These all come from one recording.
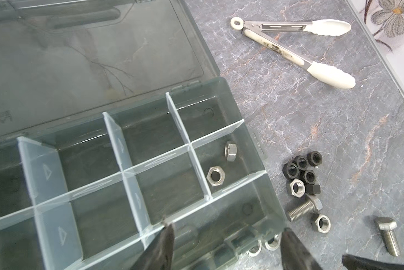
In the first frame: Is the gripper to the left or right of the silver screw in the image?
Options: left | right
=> left
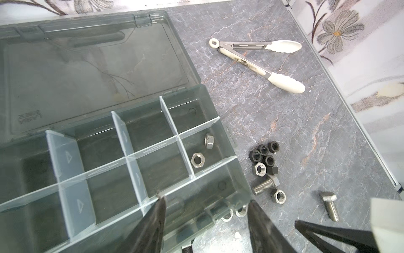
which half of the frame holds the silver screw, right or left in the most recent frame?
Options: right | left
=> right
